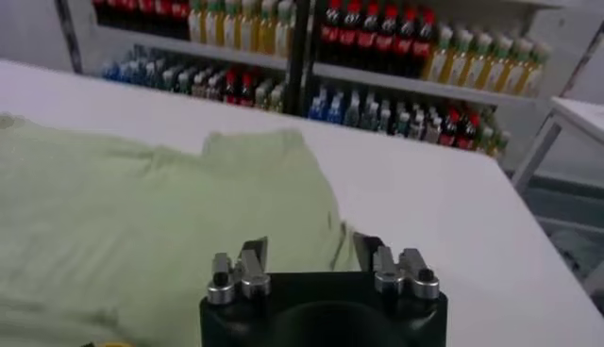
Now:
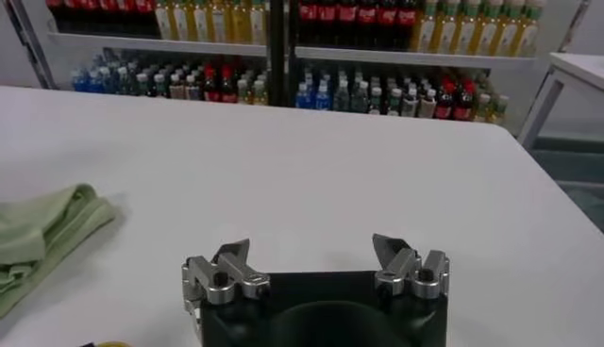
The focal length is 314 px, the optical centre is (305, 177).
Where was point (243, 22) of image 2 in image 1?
[268, 35]
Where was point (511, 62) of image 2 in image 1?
[515, 101]
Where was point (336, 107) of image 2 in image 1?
[346, 124]
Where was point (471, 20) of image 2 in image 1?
[481, 58]
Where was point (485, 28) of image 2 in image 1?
[493, 67]
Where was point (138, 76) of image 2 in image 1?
[164, 73]
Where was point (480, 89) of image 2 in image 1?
[485, 123]
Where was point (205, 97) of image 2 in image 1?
[223, 100]
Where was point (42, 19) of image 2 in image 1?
[84, 12]
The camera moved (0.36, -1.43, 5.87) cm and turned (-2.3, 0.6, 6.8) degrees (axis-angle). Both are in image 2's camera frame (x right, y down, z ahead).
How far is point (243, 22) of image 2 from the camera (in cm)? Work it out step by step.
Same point in image 1: (268, 35)
Lens distortion: small
Corrected for the turn = (268, 35) rotated by (2.3, -0.6, -6.8) degrees = (246, 25)
Disparity in x = 246 - 243 = 3 px, too small to triangulate
Depth by eye: about 116.8 cm
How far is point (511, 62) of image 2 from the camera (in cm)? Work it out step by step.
Same point in image 1: (515, 101)
Lens distortion: small
Corrected for the turn = (515, 101) rotated by (2.3, -0.6, -6.8) degrees = (502, 64)
Disparity in x = 502 - 511 = -9 px, too small to triangulate
Depth by eye: about 111.9 cm
